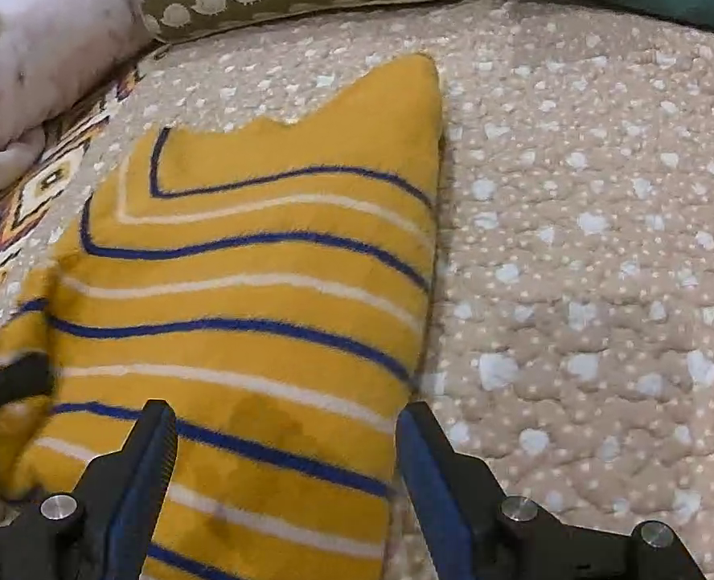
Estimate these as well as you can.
Q: Say how far the beige dotted bedspread near (654, 292) is from the small yellow sweater near (260, 292). Round it.
A: about 18 centimetres
Q: Report the depth value at the small yellow sweater near (260, 292). Round it.
A: about 19 centimetres
Q: Tell me if pixel (46, 2) is farther away than pixel (73, 104). Yes or no?
A: no
Q: Pixel (51, 418) or pixel (35, 283): which one is farther away from the camera?
A: pixel (35, 283)
Q: How much distance lies between pixel (662, 511) and pixel (35, 283), point to point? Round it.
A: about 30 centimetres
Q: What distance separates the beige dotted bedspread near (654, 292) from the camera? Round it.
A: about 21 centimetres
Q: Please verify whether the lens is less than 50 centimetres from pixel (540, 258). Yes or no?
A: yes
